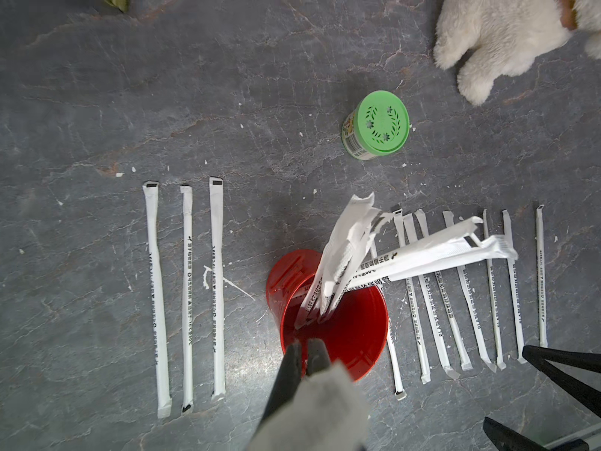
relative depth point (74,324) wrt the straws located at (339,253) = 11.0cm.
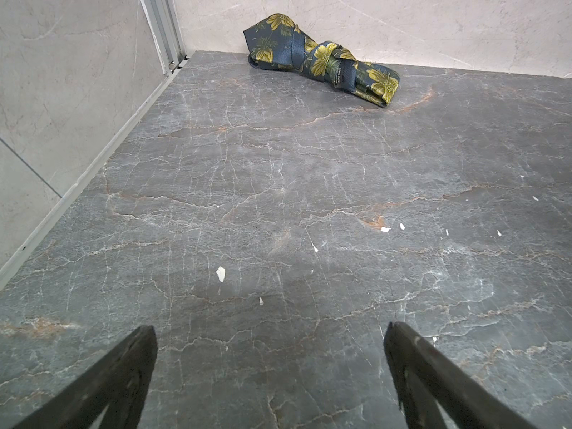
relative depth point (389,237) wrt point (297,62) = -10.9cm.
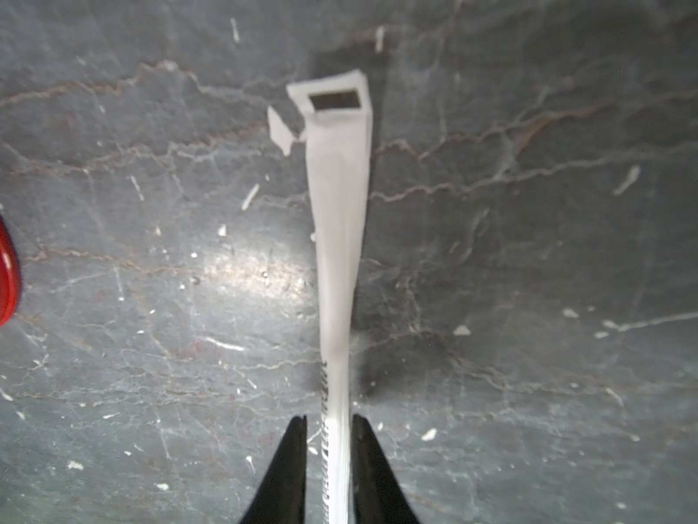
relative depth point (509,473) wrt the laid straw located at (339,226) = 3.8cm.
